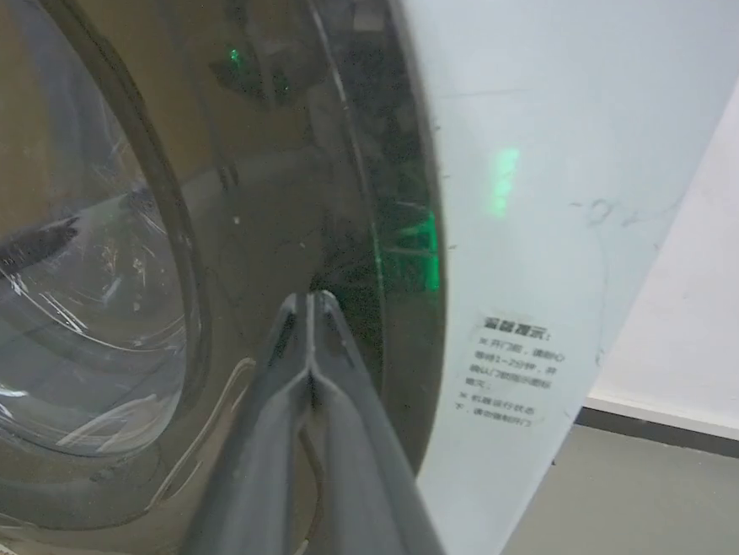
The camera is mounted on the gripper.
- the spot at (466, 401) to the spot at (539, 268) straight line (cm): 5.5
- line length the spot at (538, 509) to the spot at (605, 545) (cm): 9.6
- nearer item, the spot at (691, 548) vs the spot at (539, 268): spot at (539, 268)
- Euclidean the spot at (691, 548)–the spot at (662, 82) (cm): 80.2
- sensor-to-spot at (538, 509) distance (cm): 65.9
